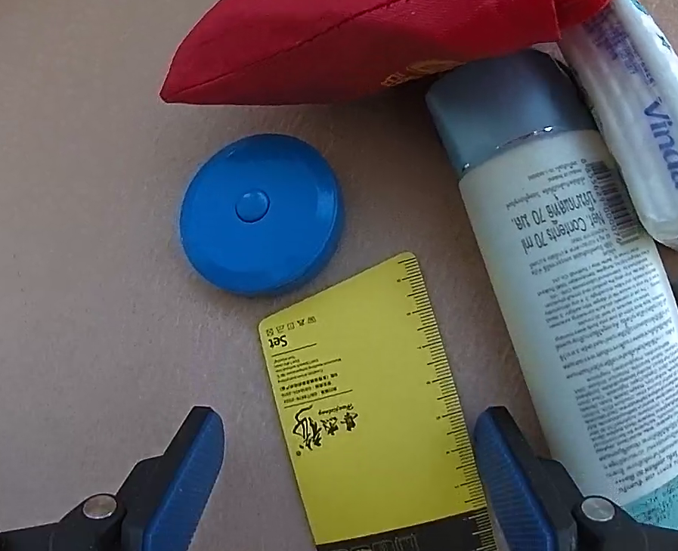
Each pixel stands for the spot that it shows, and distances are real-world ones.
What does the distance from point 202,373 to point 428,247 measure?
78 millimetres

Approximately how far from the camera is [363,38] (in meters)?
0.09

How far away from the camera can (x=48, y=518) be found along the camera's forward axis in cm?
13.5

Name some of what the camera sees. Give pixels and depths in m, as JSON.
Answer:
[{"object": "bottle", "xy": [580, 314], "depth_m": 0.095}, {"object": "blue disc", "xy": [262, 216], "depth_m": 0.130}, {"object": "yellow card", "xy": [376, 420], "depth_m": 0.122}]

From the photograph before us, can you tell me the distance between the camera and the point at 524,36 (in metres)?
0.08

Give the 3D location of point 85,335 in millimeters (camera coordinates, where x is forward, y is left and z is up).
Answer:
(149, 91, -21)

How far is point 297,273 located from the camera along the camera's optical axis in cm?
12.6

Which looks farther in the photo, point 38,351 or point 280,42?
point 38,351

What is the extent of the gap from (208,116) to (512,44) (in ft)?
0.37

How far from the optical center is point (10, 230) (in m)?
0.17

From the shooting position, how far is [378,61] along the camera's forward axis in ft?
0.33

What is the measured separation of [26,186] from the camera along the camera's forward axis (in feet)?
0.57

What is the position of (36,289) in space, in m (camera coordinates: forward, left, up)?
(0.159, 0.121, -0.005)

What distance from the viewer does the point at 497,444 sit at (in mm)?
94

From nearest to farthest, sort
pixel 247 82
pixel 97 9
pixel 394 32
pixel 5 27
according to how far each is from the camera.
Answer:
pixel 394 32, pixel 247 82, pixel 97 9, pixel 5 27

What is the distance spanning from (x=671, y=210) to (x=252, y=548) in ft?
0.47

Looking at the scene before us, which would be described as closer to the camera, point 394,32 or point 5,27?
point 394,32
